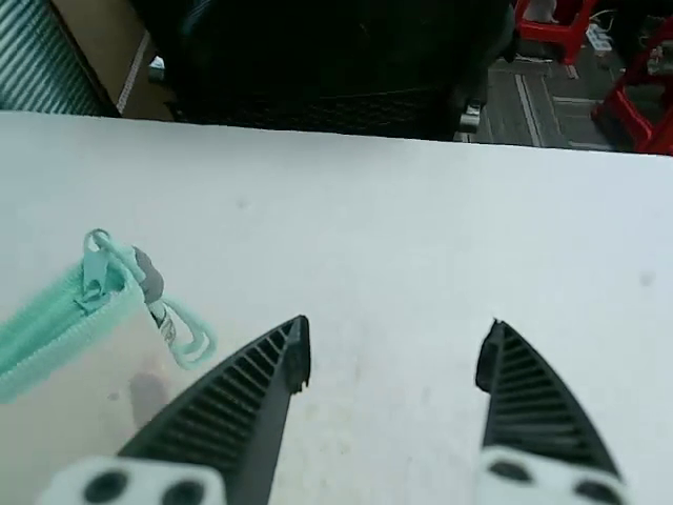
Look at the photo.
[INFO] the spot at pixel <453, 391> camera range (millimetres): 364
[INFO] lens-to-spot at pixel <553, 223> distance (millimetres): 455
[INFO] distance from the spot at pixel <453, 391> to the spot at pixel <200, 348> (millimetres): 200
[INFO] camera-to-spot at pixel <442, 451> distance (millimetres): 341
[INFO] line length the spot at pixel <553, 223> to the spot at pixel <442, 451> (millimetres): 242
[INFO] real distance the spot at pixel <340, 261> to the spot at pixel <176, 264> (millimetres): 143
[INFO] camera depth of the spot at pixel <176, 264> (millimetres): 415
